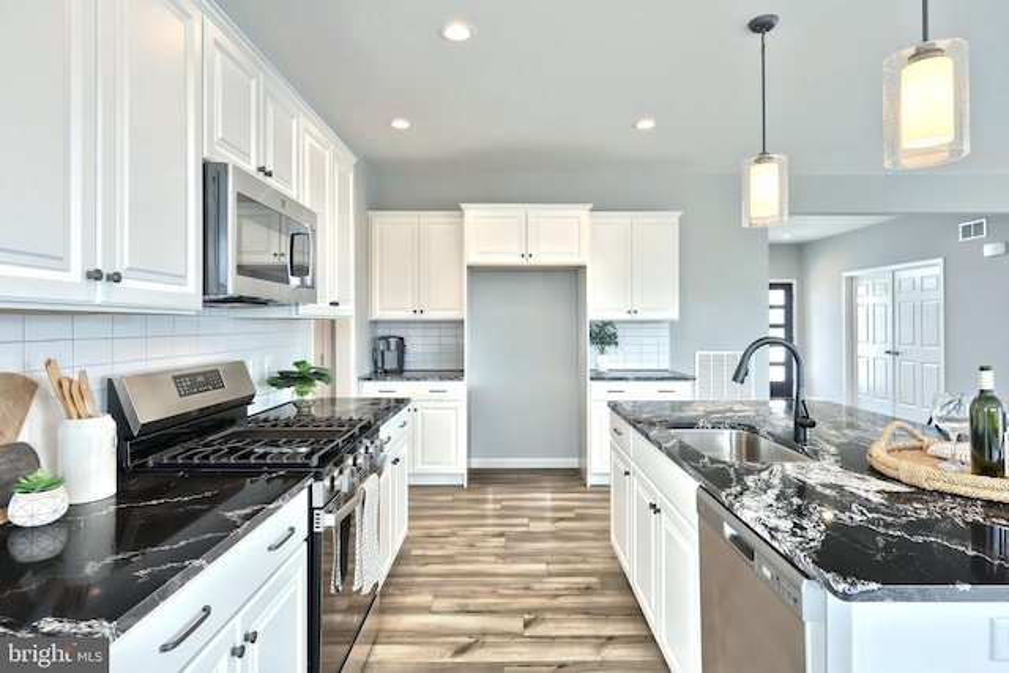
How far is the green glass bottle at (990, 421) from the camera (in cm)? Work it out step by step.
Edge pixels: (987, 365), (987, 476)
Physical size ≈ 27.3 cm
Size in the image = 476 − 365 = 111 px
Focal length ≈ 530 px
Distance = focal length × physical size / size in the image = 530 × 27.3 / 111 = 130.4 cm
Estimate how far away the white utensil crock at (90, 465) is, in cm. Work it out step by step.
Edge pixels: (87, 417), (86, 503)
Physical size ≈ 21.9 cm
Size in the image = √((87 − 86)² + (503 − 417)²) = 86 px
Distance = focal length × physical size / size in the image = 530 × 21.9 / 86 = 135.0 cm
